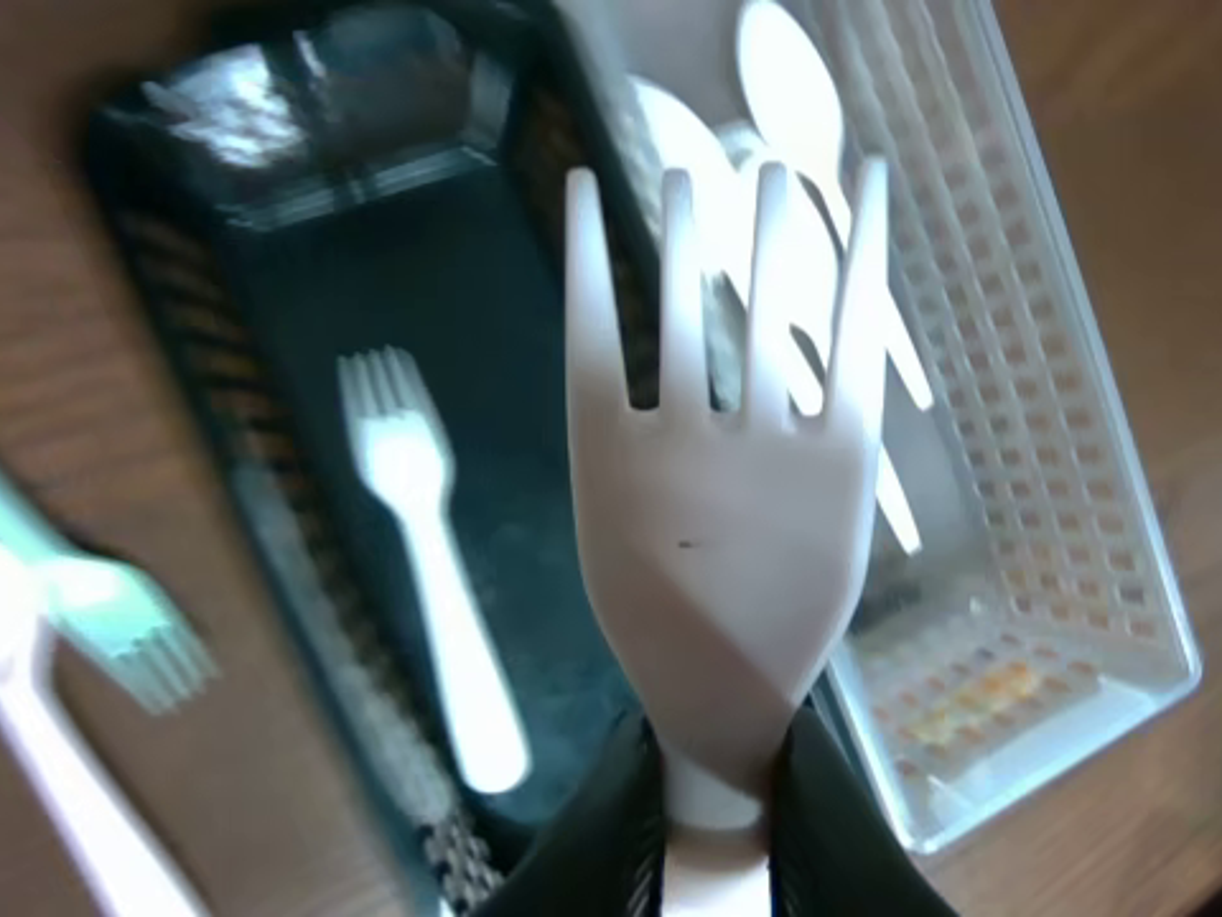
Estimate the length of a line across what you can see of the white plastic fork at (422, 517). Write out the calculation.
Actual size ≈ 16.1 cm
Opposite edges: (369, 355), (513, 788)
Apparent size = √((513 - 369)² + (788 - 355)²) = 456 px
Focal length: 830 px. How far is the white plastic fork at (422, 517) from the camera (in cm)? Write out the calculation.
Depth = focal length · actual size / apparent size = 830 · 16.1 / 456 = 29.3 cm
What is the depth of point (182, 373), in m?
0.209
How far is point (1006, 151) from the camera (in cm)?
28.0
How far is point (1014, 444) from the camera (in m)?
0.327
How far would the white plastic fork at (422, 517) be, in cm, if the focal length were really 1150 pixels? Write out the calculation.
Depth = focal length · actual size / apparent size = 1150 · 16.1 / 456 = 40.6 cm
